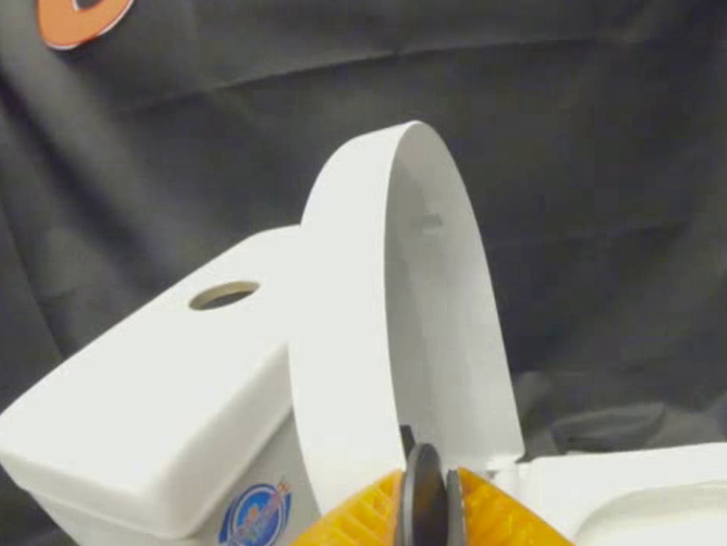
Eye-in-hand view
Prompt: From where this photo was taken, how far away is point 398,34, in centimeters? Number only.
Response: 74

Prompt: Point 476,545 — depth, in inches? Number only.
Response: 4

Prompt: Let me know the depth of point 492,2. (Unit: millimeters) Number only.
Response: 684

